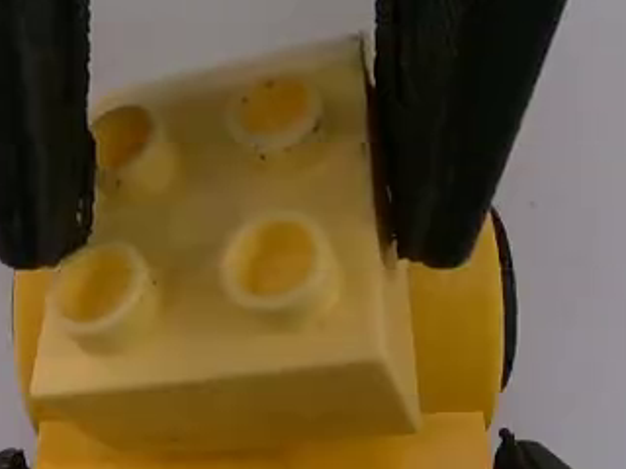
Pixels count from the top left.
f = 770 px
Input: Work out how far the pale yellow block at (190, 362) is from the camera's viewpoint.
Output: approximately 68 millimetres
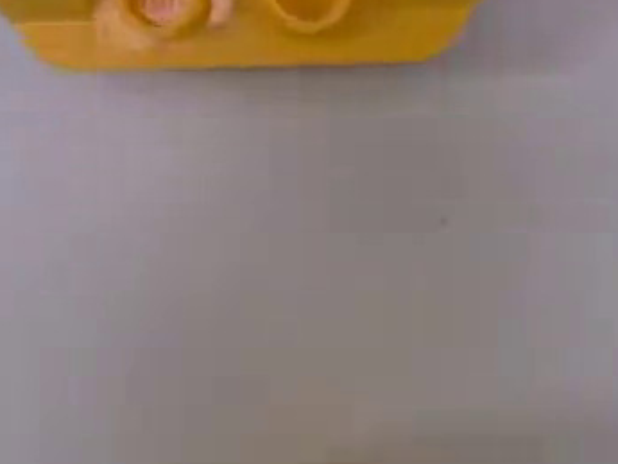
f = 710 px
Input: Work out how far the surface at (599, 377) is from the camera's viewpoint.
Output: approximately 106 millimetres
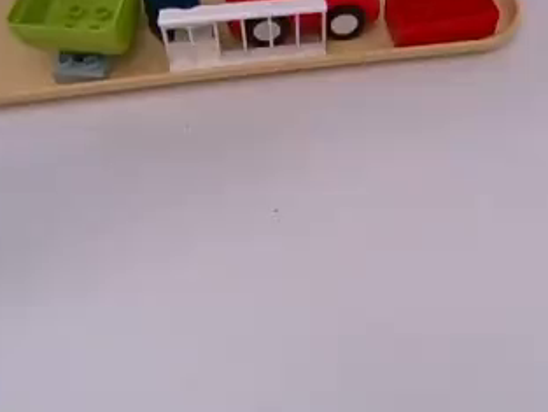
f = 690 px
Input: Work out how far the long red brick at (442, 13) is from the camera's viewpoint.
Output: approximately 407 millimetres
